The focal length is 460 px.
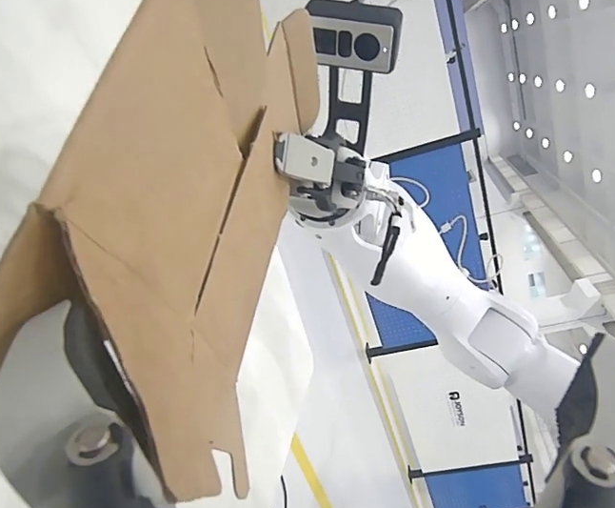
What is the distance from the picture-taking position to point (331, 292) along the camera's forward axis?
322.6 centimetres

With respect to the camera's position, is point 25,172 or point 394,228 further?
point 394,228

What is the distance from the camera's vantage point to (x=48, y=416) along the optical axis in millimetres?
82

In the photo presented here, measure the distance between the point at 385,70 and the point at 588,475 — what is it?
0.302 m

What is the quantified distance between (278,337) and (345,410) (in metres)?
2.293

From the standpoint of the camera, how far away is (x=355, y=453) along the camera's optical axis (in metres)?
2.743

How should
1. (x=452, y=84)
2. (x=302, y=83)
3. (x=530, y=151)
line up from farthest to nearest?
(x=530, y=151) > (x=452, y=84) > (x=302, y=83)

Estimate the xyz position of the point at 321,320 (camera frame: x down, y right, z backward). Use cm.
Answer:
(42.2, 8.7, -288.1)

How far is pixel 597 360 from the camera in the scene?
96 millimetres

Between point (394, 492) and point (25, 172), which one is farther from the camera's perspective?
point (394, 492)

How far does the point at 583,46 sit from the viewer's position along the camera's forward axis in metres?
5.430

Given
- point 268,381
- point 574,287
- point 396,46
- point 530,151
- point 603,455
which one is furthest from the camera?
point 530,151

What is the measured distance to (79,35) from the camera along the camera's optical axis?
41.7 cm

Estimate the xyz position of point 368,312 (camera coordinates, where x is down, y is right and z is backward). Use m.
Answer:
(0.449, 0.475, -3.505)

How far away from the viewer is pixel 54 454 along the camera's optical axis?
0.079 meters

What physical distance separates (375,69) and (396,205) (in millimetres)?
113

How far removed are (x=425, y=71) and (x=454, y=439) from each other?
2905 mm

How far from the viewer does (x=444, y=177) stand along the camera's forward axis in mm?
2986

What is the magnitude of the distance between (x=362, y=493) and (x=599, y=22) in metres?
5.567

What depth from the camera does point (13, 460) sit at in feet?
0.257

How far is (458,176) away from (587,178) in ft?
13.015

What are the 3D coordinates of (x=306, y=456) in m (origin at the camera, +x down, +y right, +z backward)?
(0.976, -0.013, -2.123)

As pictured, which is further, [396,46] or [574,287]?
[574,287]
